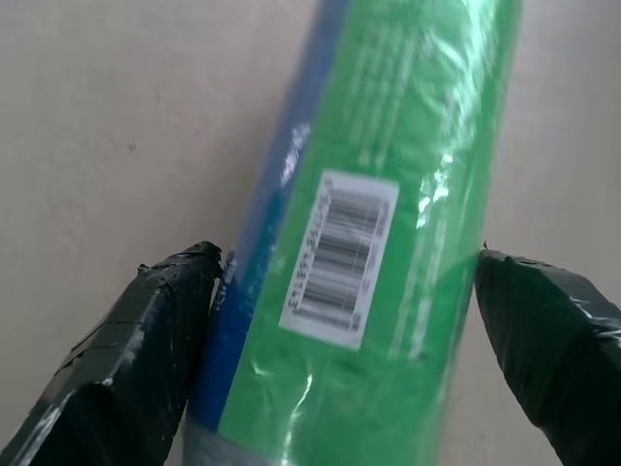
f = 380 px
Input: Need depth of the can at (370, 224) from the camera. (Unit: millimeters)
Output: about 69mm
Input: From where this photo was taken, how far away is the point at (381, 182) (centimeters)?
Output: about 7.0cm
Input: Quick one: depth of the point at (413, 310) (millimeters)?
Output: about 68mm
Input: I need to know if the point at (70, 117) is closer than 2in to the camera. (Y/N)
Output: N
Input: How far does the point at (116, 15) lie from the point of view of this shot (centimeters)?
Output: about 14.2cm
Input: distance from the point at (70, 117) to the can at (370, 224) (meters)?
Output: about 0.117m
